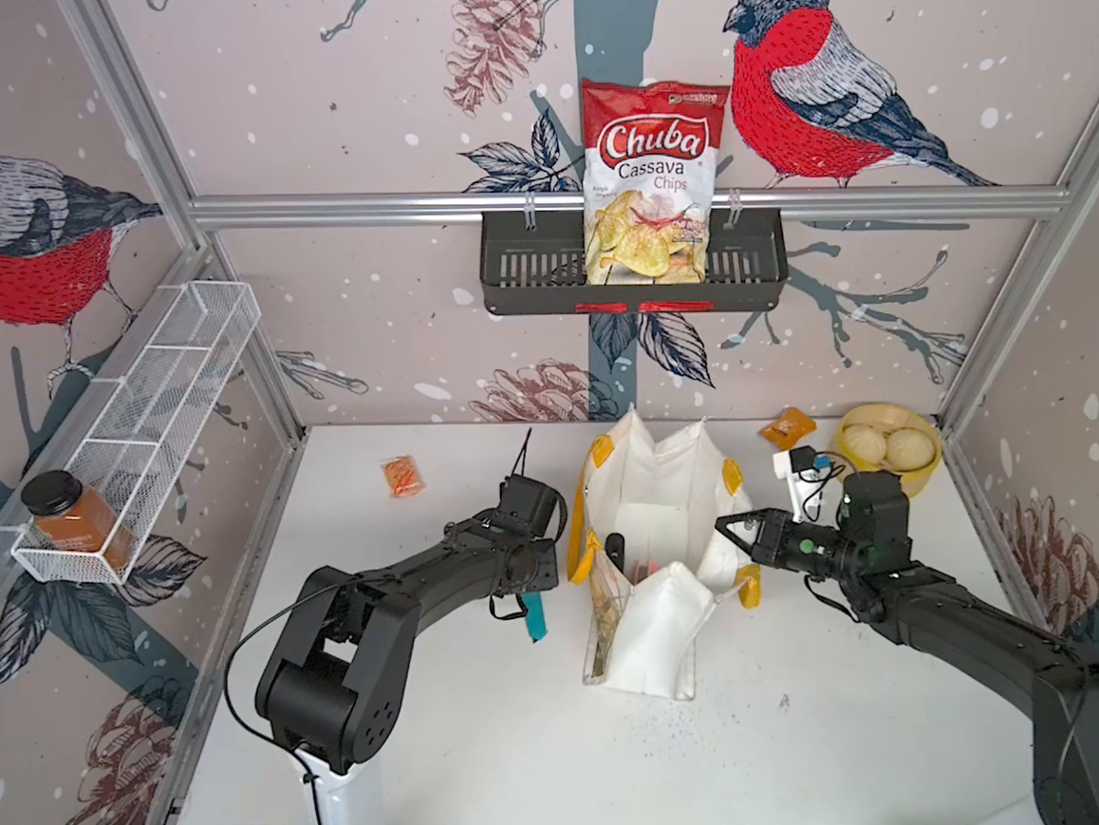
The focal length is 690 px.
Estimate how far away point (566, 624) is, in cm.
97.6
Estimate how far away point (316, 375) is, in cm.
120.1
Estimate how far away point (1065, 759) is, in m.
0.460
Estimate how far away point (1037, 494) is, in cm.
105.1
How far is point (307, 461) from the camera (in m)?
1.199
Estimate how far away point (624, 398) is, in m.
1.245
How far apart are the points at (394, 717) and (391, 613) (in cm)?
8.8
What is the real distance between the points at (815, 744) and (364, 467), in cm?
82.0
